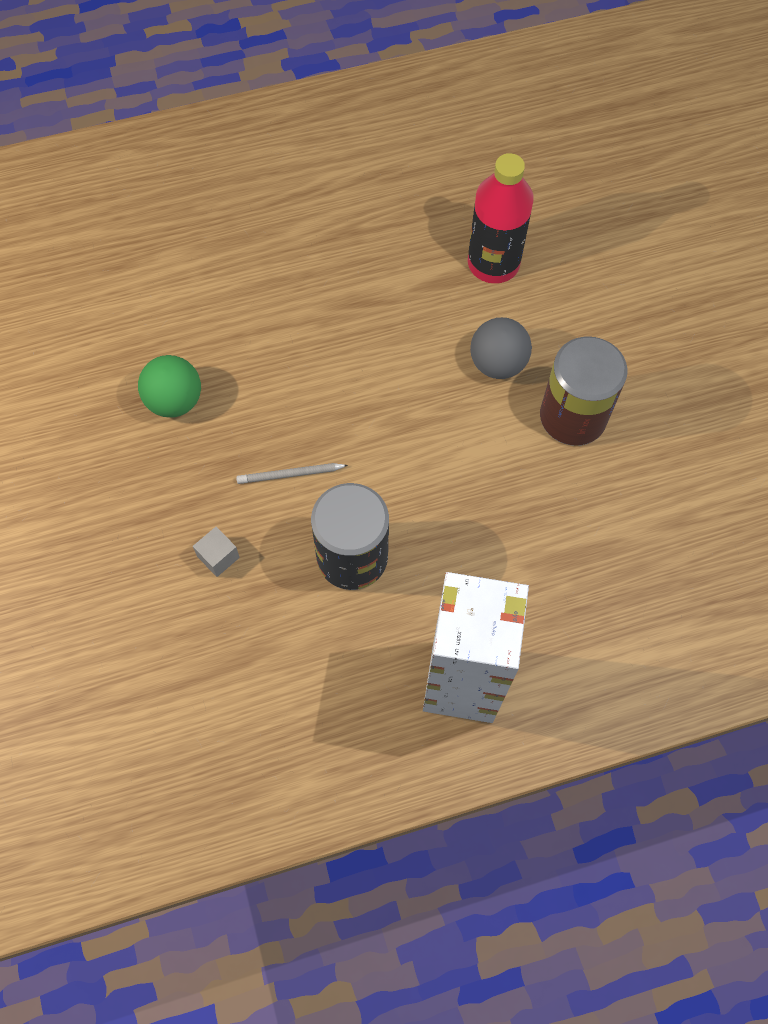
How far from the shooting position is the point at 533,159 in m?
1.331

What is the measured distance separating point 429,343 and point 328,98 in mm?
375

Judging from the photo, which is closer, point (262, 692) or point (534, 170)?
point (262, 692)

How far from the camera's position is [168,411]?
115.2 cm

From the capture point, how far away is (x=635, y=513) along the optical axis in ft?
3.779

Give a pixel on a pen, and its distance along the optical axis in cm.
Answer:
(289,473), 115.8 cm

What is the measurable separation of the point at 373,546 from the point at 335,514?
48 mm

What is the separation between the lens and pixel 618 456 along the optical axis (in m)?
1.177

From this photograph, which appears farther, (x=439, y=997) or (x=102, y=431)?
(x=439, y=997)

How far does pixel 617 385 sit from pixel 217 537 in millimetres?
430

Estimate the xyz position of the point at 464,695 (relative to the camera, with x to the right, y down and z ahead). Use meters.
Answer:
(0.072, 0.165, 0.981)

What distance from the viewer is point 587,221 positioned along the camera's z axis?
129.6cm

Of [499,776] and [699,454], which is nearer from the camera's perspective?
[499,776]

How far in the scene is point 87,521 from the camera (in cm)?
114.4

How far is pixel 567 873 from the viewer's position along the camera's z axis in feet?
5.560

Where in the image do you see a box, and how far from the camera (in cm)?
(475, 646), 87.7 cm

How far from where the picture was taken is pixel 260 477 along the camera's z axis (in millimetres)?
1156

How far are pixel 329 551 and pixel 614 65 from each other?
0.788 m

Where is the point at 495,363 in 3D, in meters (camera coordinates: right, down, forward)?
(0.119, -0.159, 1.165)
